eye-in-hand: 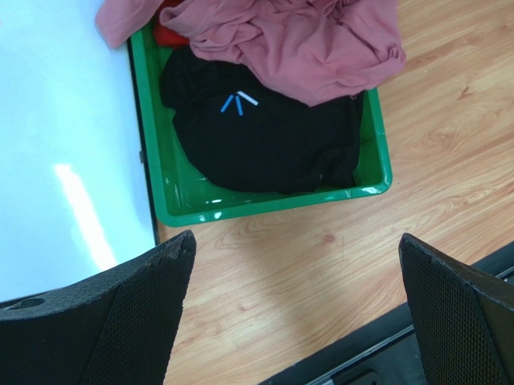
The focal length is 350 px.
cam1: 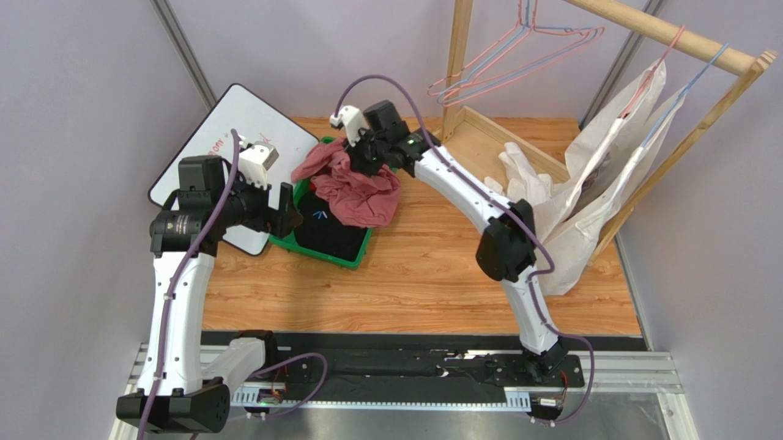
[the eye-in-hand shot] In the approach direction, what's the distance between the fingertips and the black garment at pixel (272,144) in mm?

About 206 millimeters

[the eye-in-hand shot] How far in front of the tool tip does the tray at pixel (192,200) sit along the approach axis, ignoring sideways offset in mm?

About 172 millimeters

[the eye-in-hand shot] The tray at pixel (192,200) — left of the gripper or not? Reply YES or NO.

YES

